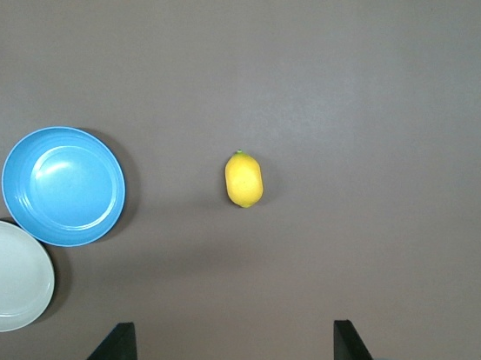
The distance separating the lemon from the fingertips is 36.8cm.
